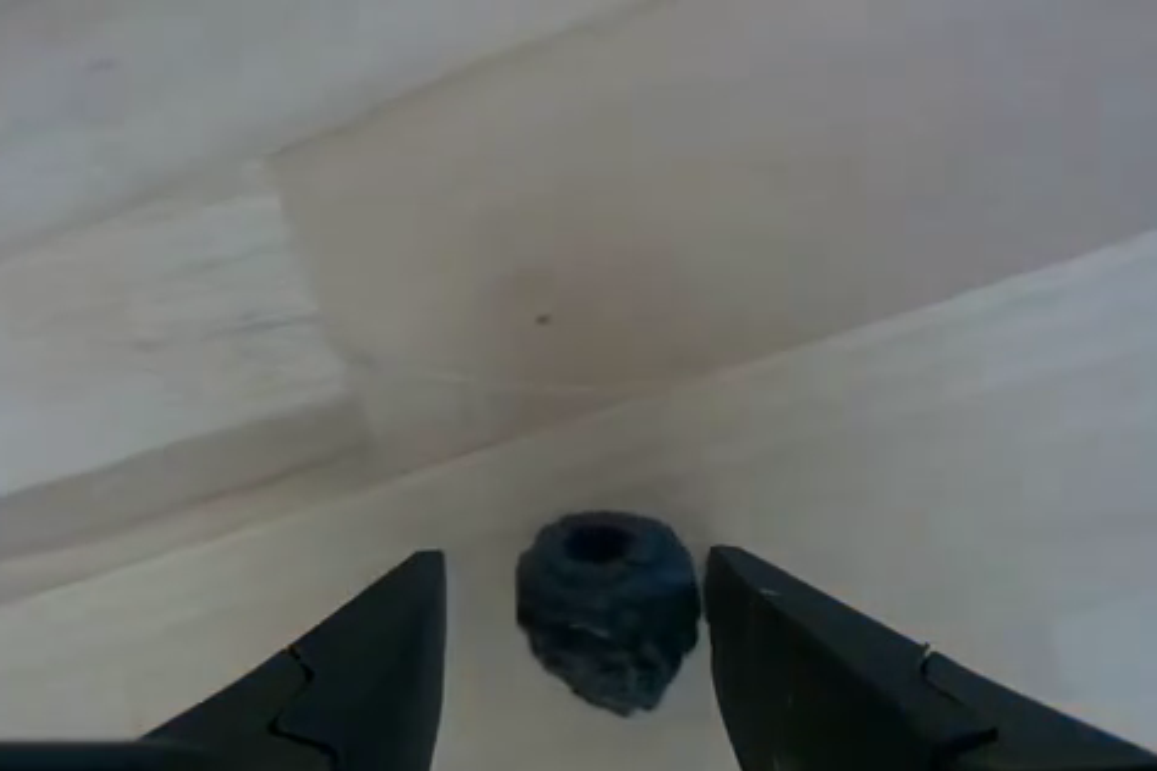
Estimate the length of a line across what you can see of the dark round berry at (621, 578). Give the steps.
Actual size ≈ 2.5 cm
Opposite edges: (559, 677), (658, 520)
Size in pixels = √((658 − 559)² + (677 − 520)²) = 186 px
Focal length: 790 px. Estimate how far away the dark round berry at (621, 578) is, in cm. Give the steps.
Distance from the camera = focal length × actual size ÷ size in pixels = 790 × 2.5 ÷ 186 = 10.6 cm
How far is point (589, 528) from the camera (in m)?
0.108
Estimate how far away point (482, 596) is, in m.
0.120
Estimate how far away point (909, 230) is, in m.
0.106
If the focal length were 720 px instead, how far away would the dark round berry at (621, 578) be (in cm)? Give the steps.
Distance from the camera = focal length × actual size ÷ size in pixels = 720 × 2.5 ÷ 186 = 9.7 cm
